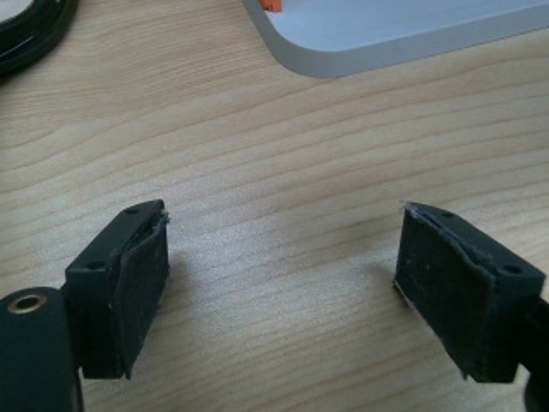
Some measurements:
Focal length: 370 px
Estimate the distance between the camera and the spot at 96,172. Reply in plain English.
About 11.8 cm.
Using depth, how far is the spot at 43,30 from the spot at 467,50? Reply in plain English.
17.3 cm
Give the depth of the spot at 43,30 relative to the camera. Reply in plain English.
14.1 cm from the camera.
